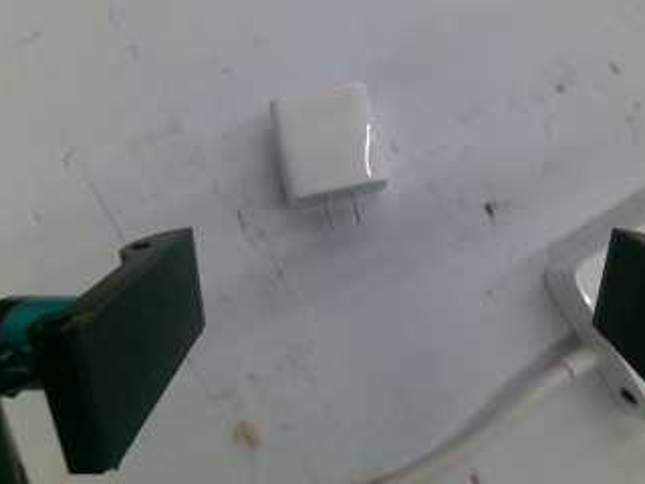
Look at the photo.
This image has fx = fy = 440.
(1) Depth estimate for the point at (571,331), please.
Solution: 20.8 centimeters
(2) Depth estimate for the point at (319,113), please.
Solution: 20.3 centimeters
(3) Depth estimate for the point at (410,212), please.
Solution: 22.0 centimeters
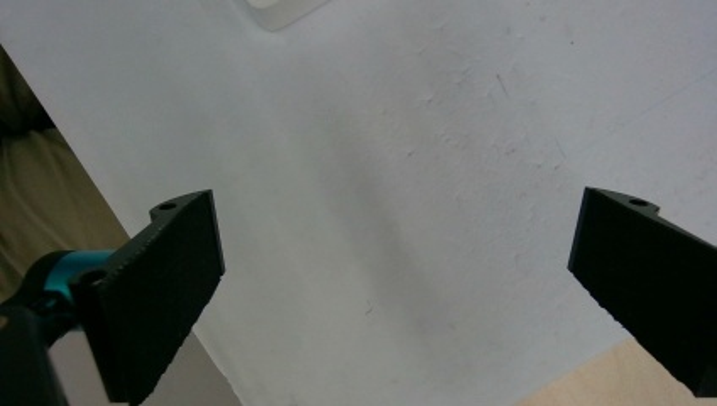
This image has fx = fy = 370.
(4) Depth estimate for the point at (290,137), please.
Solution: 21.5 centimeters
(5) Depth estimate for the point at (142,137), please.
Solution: 21.2 centimeters
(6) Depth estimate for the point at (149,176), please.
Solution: 21.4 centimeters
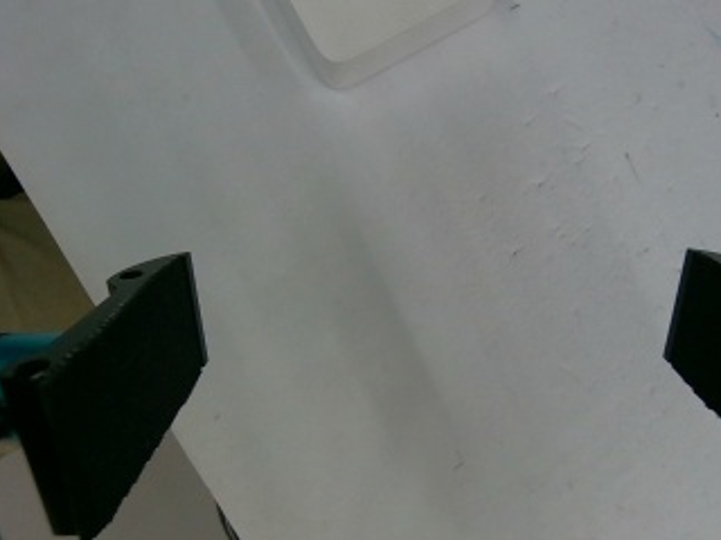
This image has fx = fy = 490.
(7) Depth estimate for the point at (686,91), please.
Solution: 21.9 centimeters
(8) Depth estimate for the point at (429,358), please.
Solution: 21.6 centimeters
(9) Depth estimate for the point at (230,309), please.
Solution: 21.3 centimeters
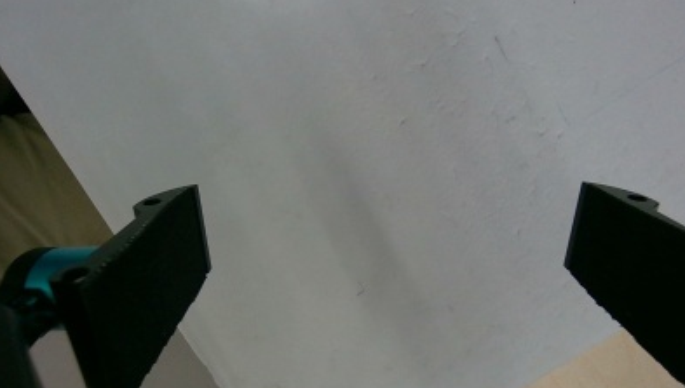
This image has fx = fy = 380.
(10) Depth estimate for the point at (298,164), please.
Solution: 20.9 centimeters
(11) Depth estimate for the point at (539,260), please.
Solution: 21.5 centimeters
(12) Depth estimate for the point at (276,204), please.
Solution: 21.0 centimeters
